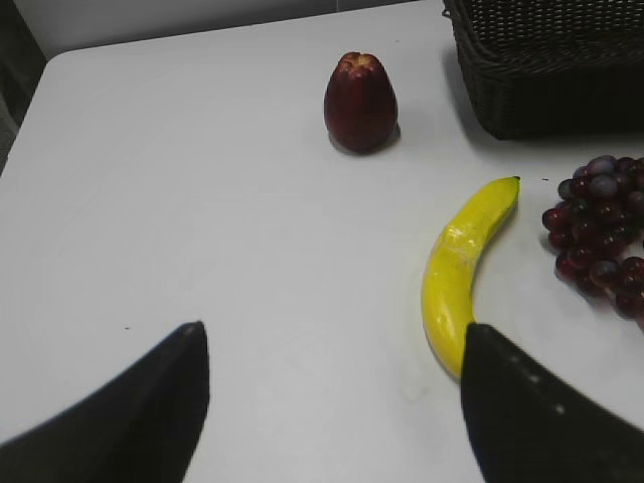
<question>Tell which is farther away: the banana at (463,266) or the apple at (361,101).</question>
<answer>The apple.</answer>
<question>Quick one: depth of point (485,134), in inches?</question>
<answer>About 18.5 in.</answer>
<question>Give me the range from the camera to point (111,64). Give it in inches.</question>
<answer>About 23.9 in.</answer>
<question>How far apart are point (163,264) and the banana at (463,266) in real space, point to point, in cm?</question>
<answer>About 23.9 cm.</answer>
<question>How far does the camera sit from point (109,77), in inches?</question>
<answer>About 23.3 in.</answer>
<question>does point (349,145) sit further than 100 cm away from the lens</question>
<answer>No.</answer>
